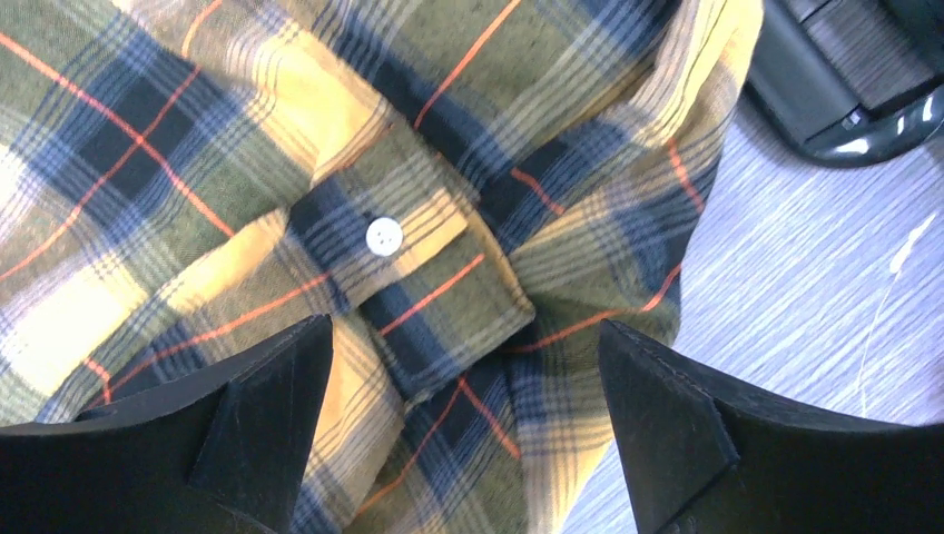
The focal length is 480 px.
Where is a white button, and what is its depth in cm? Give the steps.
Pixel: (384, 233)
Edge pixels: (370, 250), (397, 223)
Size in the image = √((397 − 370)² + (250 − 223)²) = 38 px
Real size ≈ 1.4 cm
Distance = focal length × real size / size in the image = 480 × 1.4 / 38 = 17.7 cm
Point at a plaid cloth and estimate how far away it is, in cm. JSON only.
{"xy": [224, 127], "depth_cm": 18.7}
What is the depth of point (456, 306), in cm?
17.1
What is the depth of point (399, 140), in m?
0.171
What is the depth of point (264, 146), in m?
0.188
